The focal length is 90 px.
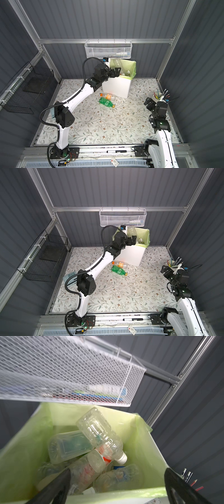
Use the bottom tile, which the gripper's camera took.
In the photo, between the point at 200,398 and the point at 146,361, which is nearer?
the point at 146,361

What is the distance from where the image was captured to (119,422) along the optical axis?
1.059ft

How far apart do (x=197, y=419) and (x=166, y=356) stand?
0.333 m

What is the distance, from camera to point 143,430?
287mm

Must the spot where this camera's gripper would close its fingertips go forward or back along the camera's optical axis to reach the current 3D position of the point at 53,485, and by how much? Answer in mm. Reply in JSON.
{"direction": "back", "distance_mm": 21}

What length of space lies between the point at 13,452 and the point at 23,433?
0.090 ft

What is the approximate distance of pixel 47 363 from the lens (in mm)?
201

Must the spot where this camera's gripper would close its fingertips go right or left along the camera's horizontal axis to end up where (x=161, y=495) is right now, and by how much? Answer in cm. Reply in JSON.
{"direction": "right", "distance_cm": 8.0}

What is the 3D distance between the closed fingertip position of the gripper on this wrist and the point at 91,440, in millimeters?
146

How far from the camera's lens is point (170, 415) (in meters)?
0.577

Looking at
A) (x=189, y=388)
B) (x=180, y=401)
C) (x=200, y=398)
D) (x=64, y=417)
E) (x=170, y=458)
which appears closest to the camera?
(x=64, y=417)

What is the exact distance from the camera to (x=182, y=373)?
18.89 inches

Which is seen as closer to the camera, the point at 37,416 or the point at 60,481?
the point at 60,481

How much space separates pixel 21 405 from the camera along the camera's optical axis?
0.288 meters

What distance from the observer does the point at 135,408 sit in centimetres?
52.4

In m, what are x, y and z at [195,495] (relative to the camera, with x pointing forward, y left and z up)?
(0.059, -0.055, -0.047)

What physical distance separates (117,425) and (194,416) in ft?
1.430

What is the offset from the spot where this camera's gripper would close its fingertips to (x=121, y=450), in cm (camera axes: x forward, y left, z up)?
(15.7, -2.1, -2.5)

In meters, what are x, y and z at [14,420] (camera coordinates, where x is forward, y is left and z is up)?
(0.306, 0.298, -0.002)

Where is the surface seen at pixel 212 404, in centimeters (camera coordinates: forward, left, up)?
(41.1, -46.6, 6.7)

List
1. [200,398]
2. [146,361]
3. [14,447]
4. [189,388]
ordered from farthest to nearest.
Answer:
[189,388] > [200,398] > [146,361] > [14,447]

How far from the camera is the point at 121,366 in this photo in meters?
0.198

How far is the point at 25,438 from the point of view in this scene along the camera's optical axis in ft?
0.532

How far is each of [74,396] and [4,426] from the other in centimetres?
27.4

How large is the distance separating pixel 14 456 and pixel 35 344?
183 mm

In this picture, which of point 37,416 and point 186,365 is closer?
point 37,416

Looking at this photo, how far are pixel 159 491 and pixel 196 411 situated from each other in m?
0.494
